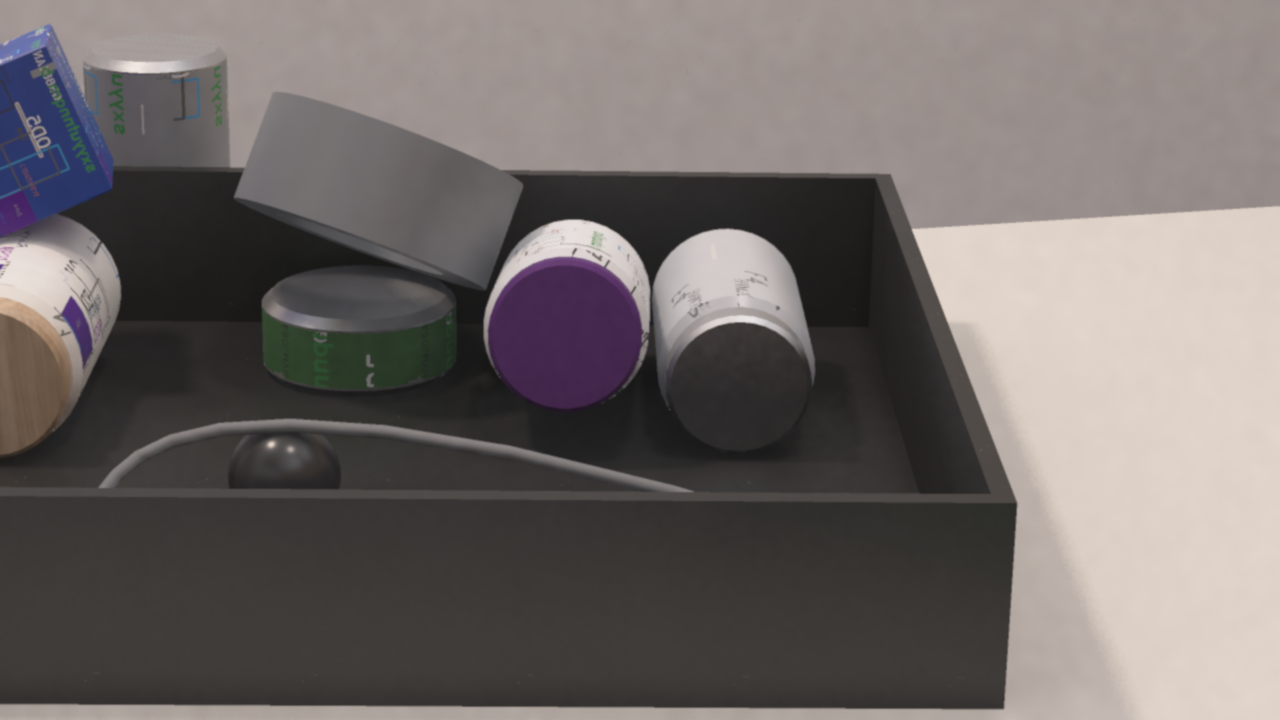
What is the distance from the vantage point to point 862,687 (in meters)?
0.959

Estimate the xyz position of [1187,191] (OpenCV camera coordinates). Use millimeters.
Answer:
(367, -113, 1916)

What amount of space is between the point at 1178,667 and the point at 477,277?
0.365 metres

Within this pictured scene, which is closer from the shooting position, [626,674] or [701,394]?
[626,674]

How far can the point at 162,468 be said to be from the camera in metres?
1.149

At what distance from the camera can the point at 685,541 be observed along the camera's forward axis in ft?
3.083

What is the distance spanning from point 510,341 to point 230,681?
23.7 cm

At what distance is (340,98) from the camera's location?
1744 millimetres

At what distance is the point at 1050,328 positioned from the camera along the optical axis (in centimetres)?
134.4

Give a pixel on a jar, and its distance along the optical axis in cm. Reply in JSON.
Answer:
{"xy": [731, 341], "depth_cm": 115.0}

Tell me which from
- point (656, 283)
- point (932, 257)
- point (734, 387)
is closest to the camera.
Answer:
point (734, 387)

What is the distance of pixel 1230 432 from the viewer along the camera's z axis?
3.991ft

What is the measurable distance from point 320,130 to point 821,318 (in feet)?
0.892

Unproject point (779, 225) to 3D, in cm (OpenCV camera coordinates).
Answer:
(6.4, -6.2, 131.4)

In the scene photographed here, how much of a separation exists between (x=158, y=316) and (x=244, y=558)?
0.404 m

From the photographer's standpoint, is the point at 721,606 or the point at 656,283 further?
the point at 656,283

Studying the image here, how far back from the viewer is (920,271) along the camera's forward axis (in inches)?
46.25

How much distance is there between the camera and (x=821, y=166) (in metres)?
1.841
